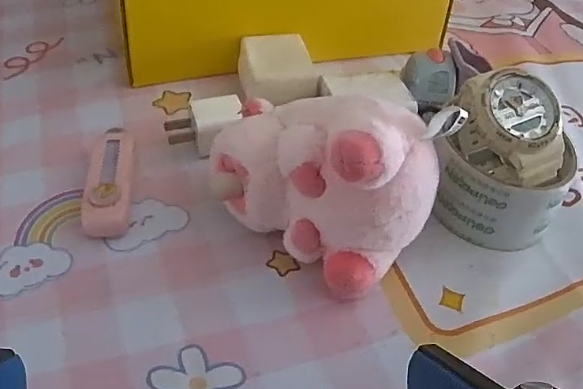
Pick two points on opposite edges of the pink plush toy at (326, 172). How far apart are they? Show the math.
Physical span ≈ 7.3 cm
Endpoints: (282, 229), (383, 101)
Span in the image = sqrt((383 - 282)^2 + (229 - 101)^2) = 163 px
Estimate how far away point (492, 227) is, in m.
0.277
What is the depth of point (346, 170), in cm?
22.5
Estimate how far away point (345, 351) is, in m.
0.247
